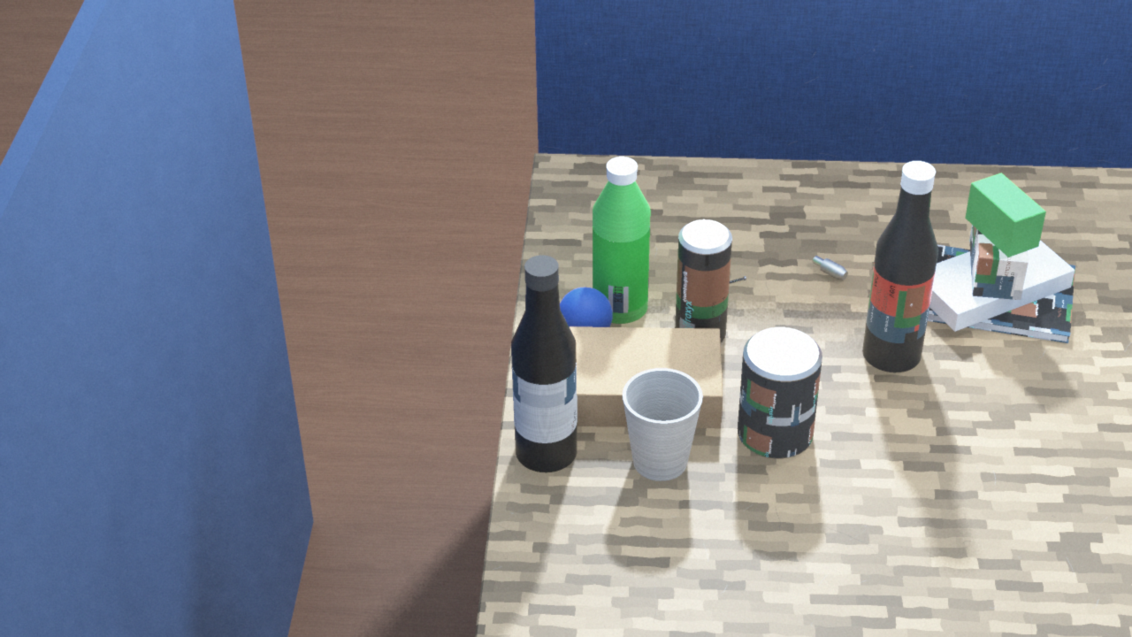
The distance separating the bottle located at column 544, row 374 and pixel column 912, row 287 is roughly 0.4 m.
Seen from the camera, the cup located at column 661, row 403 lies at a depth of 1.7 m.
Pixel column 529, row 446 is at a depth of 1.7 m.
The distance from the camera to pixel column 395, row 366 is 2.8 m.
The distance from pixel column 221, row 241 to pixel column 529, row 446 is 0.5 m.
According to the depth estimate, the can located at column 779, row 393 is 1.6 m from the camera.
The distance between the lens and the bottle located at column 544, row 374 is 1.6 m.
